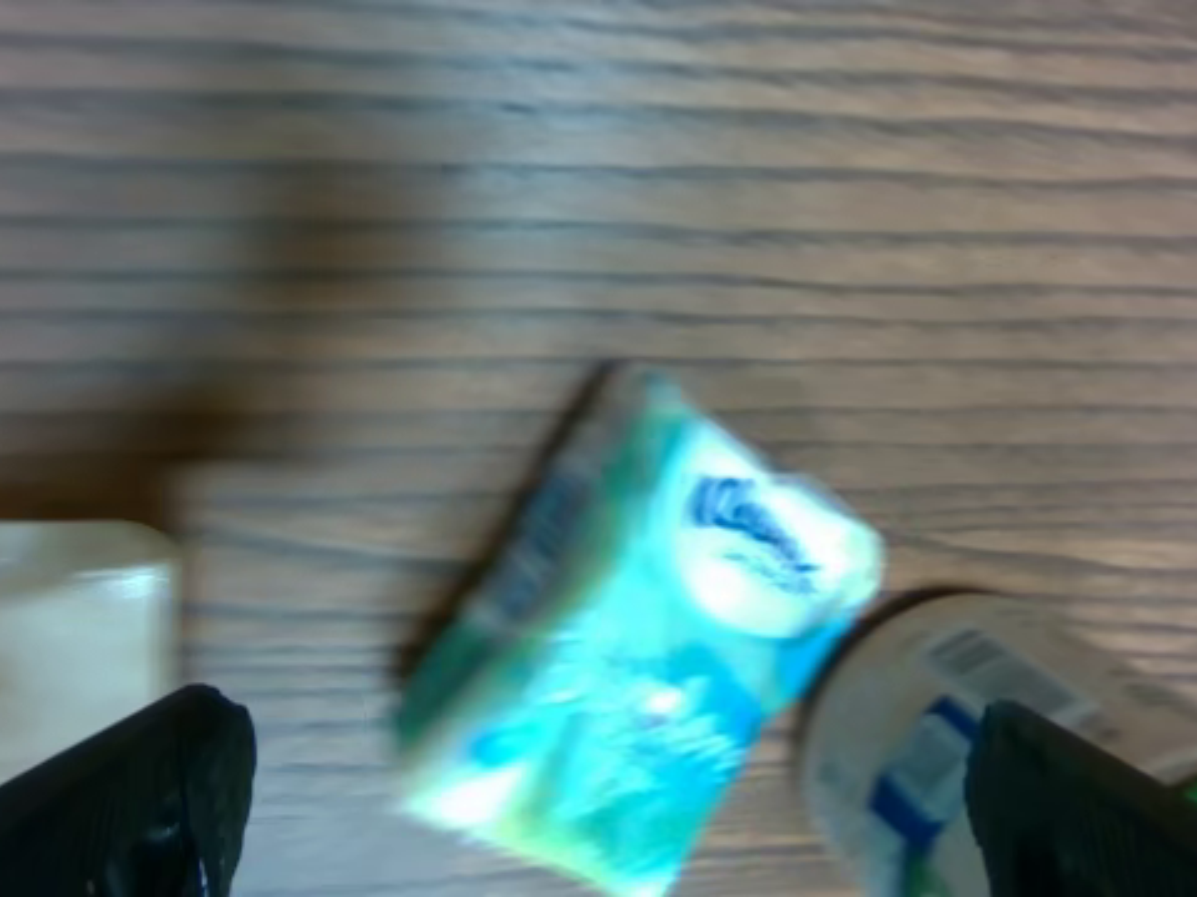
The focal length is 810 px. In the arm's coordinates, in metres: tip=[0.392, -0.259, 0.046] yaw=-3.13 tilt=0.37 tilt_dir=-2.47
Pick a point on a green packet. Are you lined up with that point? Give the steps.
Green packet: pixel (669, 596)
Where the gripper would land: (552, 653)
Offset right in the picture: about 0.017 m
Offset up in the picture: about 0.008 m
Picture right, in the arm's axes = (cos(yaw), sin(yaw)) = (cos(-3.13), sin(-3.13)) = (-1.000, -0.012)
Picture up, in the arm's axes = (-sin(yaw), cos(yaw)) = (0.012, -1.000)
Move = offset right * picture right + offset up * picture up = 0.017 * (-1.000, -0.012) + 0.008 * (0.012, -1.000) = (-0.017, -0.008) m
New position = tip + move = (0.392, -0.259) + (-0.017, -0.008) = (0.375, -0.267) m
Distance to move = sqrt((-0.017)^2 + (-0.008)^2) = 0.019 m
Lined up (within 0.02 m)? 0.019 < 0.02, so yes
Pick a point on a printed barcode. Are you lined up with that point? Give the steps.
Printed barcode: pixel (976, 661)
Where the gripper would land: (552, 653)
Offset right in the picture: about 0.083 m
Offset up in the picture: about -0.018 m
Picture right, in the arm's axes = (cos(yaw), sin(yaw)) = (cos(-3.13), sin(-3.13)) = (-1.000, -0.012)
Picture up, in the arm's axes = (-sin(yaw), cos(yaw)) = (0.012, -1.000)
Move = offset right * picture right + offset up * picture up = 0.083 * (-1.000, -0.012) + (-0.018) * (0.012, -1.000) = (-0.083, 0.017) m
New position = tip + move = (0.392, -0.259) + (-0.083, 0.017) = (0.309, -0.242) m
Distance to move = sqrt((-0.083)^2 + 0.017^2) = 0.085 m
Lined up (within 0.02 m)? 0.085 >= 0.02, so no
